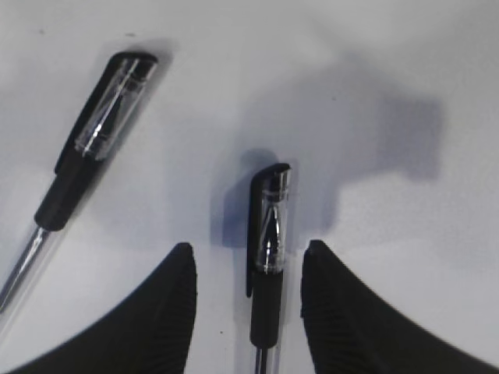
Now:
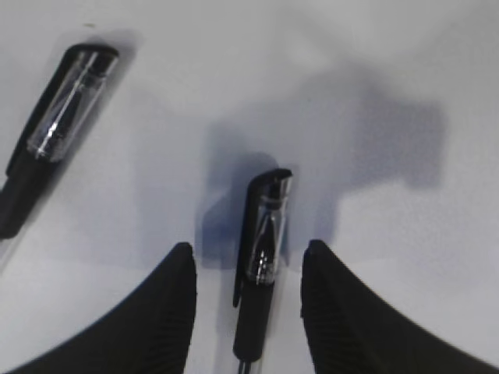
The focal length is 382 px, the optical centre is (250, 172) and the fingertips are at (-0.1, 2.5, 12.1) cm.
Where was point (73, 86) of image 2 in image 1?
[117, 91]
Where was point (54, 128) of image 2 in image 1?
[99, 129]
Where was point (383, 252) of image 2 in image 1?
[386, 240]
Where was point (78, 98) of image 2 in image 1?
[120, 102]
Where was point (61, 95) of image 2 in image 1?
[106, 99]
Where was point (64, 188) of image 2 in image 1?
[106, 183]
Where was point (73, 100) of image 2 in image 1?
[117, 103]
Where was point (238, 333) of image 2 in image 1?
[253, 322]
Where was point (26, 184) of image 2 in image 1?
[72, 180]
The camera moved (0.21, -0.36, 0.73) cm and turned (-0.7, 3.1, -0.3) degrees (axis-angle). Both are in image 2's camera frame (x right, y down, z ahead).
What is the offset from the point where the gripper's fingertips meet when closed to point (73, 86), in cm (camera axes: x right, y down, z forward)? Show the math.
Match in image 1: (117, 91)
Lens distortion: small
Corrected for the turn = (117, 91) rotated by (0.7, -3.1, 0.3) degrees = (93, 84)
Shift in x = 93 - 73 = 20 px
Pixels from centre = 93 - 250 = -157 px
Depth = (focal length * move right - pixels from centre * move ahead) / shift = (382 * 0.21 - (-157) * 0.73) / 20 = (80.22 - (-114.61)) / 20 = 194.83 / 20 = 9.7 cm
Right of the camera = (x - centre x) * depth / focal length = (73 - 250) * 9.7 / 382 = -4.5 cm
Down from the camera = (y - centre y) * depth / focal length = (86 - 172) * 9.7 / 382 = -2.2 cm
Offset = (right, down, depth) - fingertips = (-4.5, -2.2, 9.7) - (-0.1, 2.5, 12.1) = (-4.4, -4.7, -2.4) cm
If I closed now, would that point be between the fingertips? no
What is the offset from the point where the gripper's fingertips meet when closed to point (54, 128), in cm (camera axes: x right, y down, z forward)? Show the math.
Match in image 1: (99, 129)
Lens distortion: small, but the parallax is too slight for a reliable depth
Depth by eye: about 10.9 cm
Right of the camera = (x - centre x) * depth / focal length = (54 - 250) * 10.9 / 382 = -5.6 cm
Down from the camera = (y - centre y) * depth / focal length = (128 - 172) * 10.9 / 382 = -1.3 cm
Offset = (right, down, depth) - fingertips = (-5.6, -1.3, 10.9) - (-0.1, 2.5, 12.1) = (-5.5, -3.8, -1.2) cm
If I closed now, would that point be between the fingertips? no
